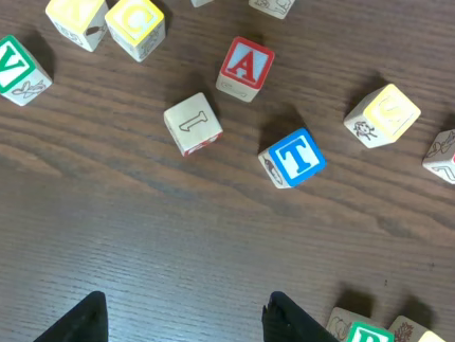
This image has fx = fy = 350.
Prompt: If a robot told to pick up whichever of the block at (13, 70) or the wooden cube at (192, 121) is on the left grabbed the wrong one, which did it grab?
Options: the block | the wooden cube
Response: the wooden cube

Prompt: Suppose I mirror this picture across its vertical axis. Would the block at (13, 70) then appear on the right or left?
Options: left | right
Response: right

